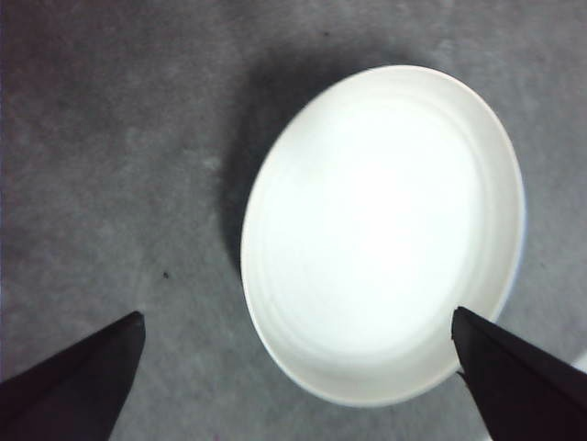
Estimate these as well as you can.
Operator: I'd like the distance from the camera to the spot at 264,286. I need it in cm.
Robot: Estimated at 25 centimetres.
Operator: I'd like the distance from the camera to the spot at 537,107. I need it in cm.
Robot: Estimated at 32 centimetres.
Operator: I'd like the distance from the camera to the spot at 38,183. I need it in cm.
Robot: Estimated at 21 centimetres.
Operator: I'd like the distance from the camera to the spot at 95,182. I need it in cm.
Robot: Estimated at 22 centimetres.
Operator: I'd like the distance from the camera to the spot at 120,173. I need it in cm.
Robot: Estimated at 22 centimetres.
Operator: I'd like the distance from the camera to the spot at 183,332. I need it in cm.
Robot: Estimated at 25 centimetres.
